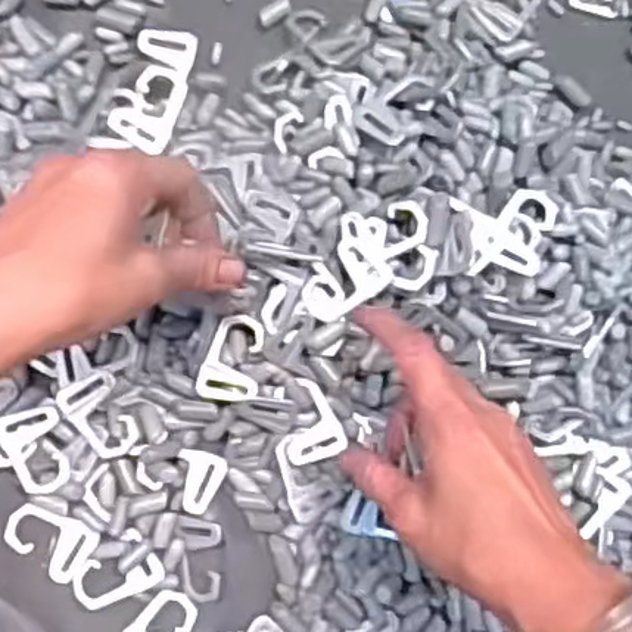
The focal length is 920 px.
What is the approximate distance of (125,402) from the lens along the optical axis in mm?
456

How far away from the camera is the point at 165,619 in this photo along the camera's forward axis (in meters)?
0.459

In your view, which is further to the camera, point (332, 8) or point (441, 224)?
point (332, 8)

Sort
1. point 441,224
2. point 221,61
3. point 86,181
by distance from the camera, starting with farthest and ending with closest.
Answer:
point 221,61, point 441,224, point 86,181

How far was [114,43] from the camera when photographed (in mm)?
469

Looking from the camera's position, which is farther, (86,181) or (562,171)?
(562,171)

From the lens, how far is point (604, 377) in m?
0.479

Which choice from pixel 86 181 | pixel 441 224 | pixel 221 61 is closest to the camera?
pixel 86 181

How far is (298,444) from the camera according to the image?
0.456 meters

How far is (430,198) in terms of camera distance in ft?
1.445

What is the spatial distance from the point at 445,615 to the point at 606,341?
164 millimetres

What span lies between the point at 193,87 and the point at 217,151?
36mm

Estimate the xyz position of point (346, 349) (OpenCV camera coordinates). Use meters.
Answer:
(0.015, 0.017, 0.455)

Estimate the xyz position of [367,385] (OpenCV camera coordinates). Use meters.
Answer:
(0.026, 0.036, 0.475)

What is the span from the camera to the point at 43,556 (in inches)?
17.70

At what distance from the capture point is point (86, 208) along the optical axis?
33.6 centimetres

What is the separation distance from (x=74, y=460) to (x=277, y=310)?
125 millimetres

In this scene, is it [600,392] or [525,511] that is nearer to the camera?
[525,511]

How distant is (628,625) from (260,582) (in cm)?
19.2

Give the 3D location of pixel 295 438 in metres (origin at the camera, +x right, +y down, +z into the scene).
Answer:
(-0.010, 0.060, 0.456)

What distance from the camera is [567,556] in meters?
0.354

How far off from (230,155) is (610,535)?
0.283 meters

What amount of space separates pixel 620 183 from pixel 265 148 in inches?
7.47
